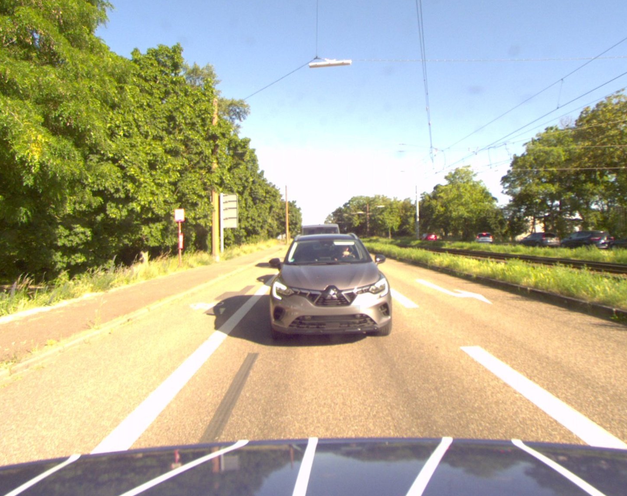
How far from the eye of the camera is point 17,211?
8981 mm

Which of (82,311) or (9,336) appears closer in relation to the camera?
(9,336)

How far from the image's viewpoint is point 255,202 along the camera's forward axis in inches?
1901

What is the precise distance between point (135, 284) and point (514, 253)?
2243cm

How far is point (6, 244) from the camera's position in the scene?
977 cm

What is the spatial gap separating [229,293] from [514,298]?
793 cm

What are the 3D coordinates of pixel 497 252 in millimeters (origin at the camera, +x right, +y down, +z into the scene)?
(13026, 287, 27939)

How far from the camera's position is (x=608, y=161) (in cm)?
3306

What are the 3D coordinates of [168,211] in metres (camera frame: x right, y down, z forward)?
(-7.79, -1.97, 21.25)

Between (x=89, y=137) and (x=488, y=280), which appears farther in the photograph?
(x=488, y=280)

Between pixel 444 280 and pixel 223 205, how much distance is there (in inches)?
804

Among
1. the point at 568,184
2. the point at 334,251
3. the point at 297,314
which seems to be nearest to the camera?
the point at 297,314

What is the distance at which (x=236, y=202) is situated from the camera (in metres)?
30.3

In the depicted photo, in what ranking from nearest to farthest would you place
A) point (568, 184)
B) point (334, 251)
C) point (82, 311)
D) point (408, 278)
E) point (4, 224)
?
1. point (334, 251)
2. point (82, 311)
3. point (4, 224)
4. point (408, 278)
5. point (568, 184)

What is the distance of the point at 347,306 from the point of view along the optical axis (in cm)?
532

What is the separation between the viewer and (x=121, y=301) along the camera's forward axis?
10.8 meters

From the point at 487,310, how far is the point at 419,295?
245 centimetres

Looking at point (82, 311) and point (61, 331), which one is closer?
point (61, 331)

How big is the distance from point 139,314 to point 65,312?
7.06ft

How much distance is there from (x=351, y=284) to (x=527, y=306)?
17.2 feet

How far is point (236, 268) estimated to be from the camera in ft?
69.2

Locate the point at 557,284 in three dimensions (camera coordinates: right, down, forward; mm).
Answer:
(5496, 810, 8950)

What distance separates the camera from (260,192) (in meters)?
45.7
